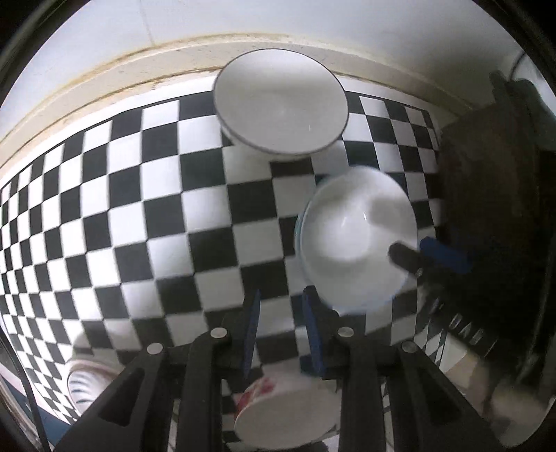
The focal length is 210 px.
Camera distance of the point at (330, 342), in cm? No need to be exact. 7 centimetres
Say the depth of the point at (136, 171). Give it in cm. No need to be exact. 17 centimetres
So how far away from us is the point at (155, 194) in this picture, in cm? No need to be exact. 18 centimetres
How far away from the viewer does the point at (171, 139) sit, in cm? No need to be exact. 18 centimetres
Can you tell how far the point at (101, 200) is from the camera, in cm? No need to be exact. 16 centimetres
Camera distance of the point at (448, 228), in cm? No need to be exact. 25 centimetres
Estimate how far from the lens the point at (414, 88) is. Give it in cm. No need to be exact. 24 centimetres
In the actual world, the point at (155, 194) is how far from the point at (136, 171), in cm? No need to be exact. 3 centimetres
